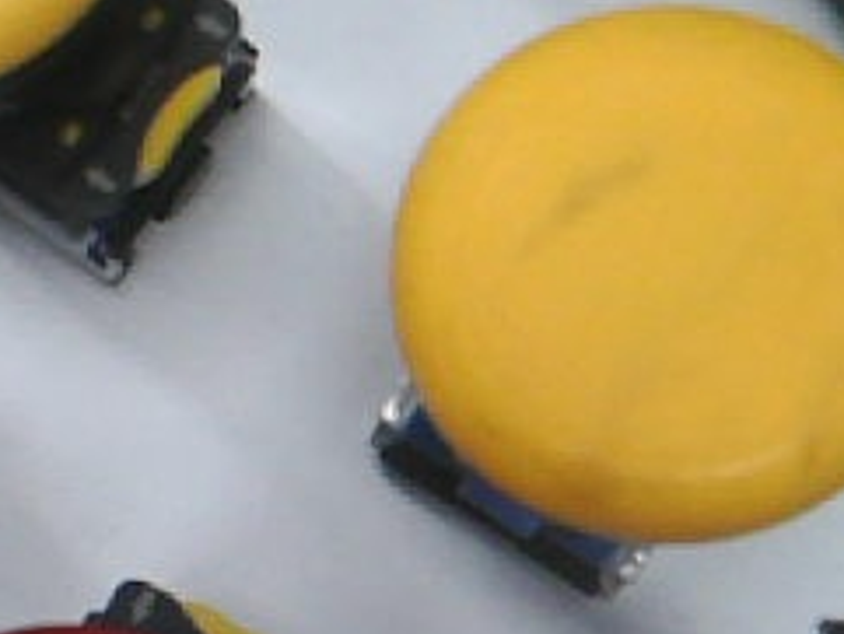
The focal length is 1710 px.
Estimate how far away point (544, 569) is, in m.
0.189
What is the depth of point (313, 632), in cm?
19.1
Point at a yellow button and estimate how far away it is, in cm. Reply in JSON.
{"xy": [677, 271], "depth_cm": 11.8}
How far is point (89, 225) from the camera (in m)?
0.174
